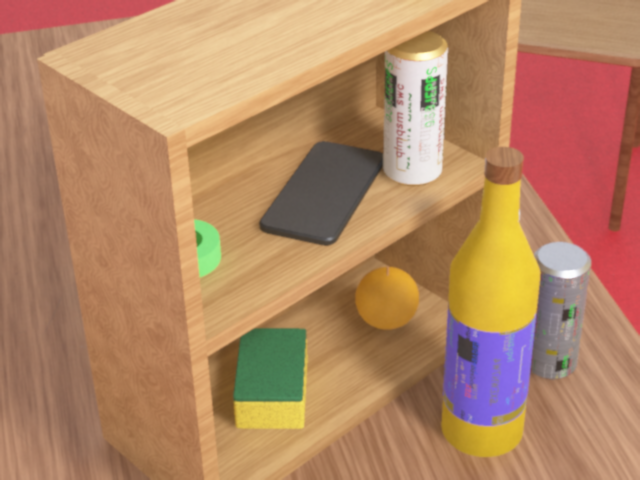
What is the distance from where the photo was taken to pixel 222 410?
1165 mm

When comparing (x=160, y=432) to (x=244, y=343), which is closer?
(x=160, y=432)

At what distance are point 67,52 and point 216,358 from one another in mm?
399

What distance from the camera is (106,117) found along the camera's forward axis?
883mm

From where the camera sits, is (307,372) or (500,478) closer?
(500,478)

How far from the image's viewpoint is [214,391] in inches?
46.71

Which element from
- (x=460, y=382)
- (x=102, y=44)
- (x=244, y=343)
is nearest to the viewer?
(x=102, y=44)

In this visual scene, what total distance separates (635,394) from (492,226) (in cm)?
29.6

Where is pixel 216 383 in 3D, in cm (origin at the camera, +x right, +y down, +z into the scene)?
(-10.0, 13.8, 119.5)

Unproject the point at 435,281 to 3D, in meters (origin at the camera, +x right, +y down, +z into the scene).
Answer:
(0.120, 0.043, 1.288)

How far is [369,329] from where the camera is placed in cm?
125.5

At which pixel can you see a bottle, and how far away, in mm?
(491, 320), 1036 mm

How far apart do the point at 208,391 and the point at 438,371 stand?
1.042 ft

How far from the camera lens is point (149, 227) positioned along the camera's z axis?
90.7 cm

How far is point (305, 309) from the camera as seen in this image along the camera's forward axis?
1.282 metres

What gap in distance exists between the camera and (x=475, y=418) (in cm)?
110.6

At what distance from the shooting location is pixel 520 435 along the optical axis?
1.142 m

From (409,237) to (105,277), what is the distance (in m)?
0.392

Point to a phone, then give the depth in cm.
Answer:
[322,193], 109.9 cm
